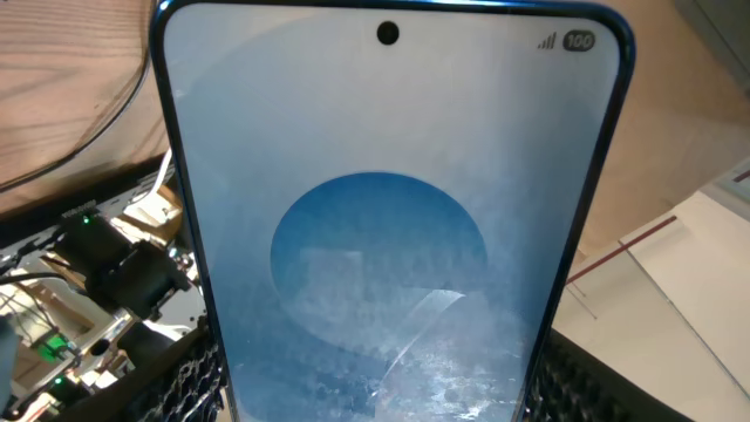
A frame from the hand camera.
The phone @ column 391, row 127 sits 0.056 metres from the gripper's fingertips.
